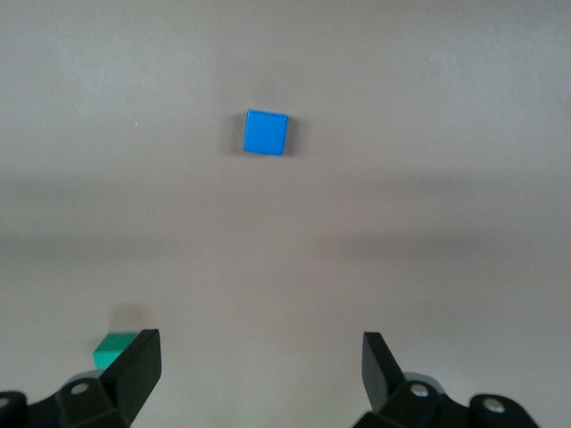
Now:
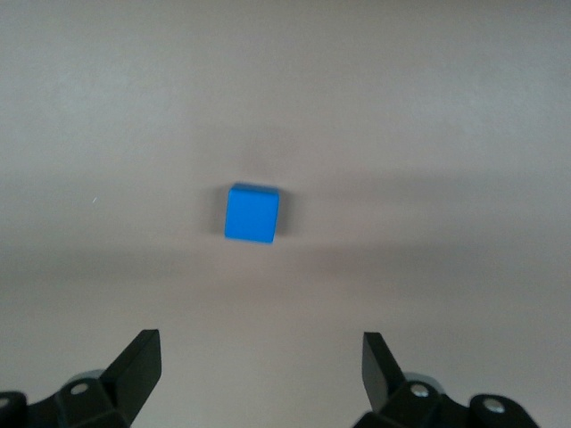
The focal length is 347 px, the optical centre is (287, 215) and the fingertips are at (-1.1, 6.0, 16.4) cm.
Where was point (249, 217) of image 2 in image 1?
[263, 133]
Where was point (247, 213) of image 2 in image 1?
[261, 129]
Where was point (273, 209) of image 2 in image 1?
[282, 127]
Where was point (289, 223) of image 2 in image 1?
[296, 144]
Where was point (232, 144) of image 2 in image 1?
[248, 78]
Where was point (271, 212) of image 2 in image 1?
[281, 130]
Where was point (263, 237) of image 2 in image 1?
[274, 150]
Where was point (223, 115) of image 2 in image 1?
[241, 53]
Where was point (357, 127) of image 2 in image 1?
[354, 65]
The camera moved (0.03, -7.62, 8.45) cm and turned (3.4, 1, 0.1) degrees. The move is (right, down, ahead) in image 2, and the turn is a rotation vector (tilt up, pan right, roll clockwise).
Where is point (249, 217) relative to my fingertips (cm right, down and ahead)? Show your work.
In image 1: (263, 133)
Lens distortion: small
With the camera's turn undone = (263, 133) rotated by (-3.4, -1, -0.1) degrees = (257, 154)
Parallax in y = 154 − 217 = -63 px
Pixels from centre = 154 − 215 = -61 px
Depth = (focal length × move down − pixels from centre × move ahead) ÷ parallax = (347 × (-7.62) − (-61) × 8.45) ÷ (-63) = (-2644.14 − (-515.45)) ÷ (-63) = -2128.69 ÷ (-63) = 33.8 cm
Right of the camera = (x − centre x) × depth ÷ focal length = (249 − 287) × 33.8 ÷ 347 = -3.7 cm
Down from the camera = (y − centre y) × depth ÷ focal length = (217 − 215) × 33.8 ÷ 347 = 0.2 cm
From the fingertips = (right, down, depth) − fingertips = (-3.7, 0.2, 33.8) − (-1.1, 6.0, 16.4) = (-2.6, -5.8, 17.4) cm
Between the fingers? no
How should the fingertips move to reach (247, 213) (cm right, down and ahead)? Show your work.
In image 1: (261, 129)
Lens distortion: small
With the camera's turn undone = (261, 129) rotated by (-3.4, -1, -0.1) degrees = (255, 151)
Parallax in y = 151 − 213 = -62 px
Pixels from centre = 151 − 215 = -64 px
Depth = (focal length × move down − pixels from centre × move ahead) ÷ parallax = (347 × (-7.62) − (-64) × 8.45) ÷ (-62) = (-2644.14 − (-540.8)) ÷ (-62) = -2103.34 ÷ (-62) = 33.9 cm
Right of the camera = (x − centre x) × depth ÷ focal length = (247 − 287) × 33.9 ÷ 347 = -3.9 cm
Down from the camera = (y − centre y) × depth ÷ focal length = (213 − 215) × 33.9 ÷ 347 = -0.2 cm
From the fingertips = (right, down, depth) − fingertips = (-3.9, -0.2, 33.9) − (-1.1, 6.0, 16.4) = (-2.8, -6.2, 17.5) cm
Between the fingers? no
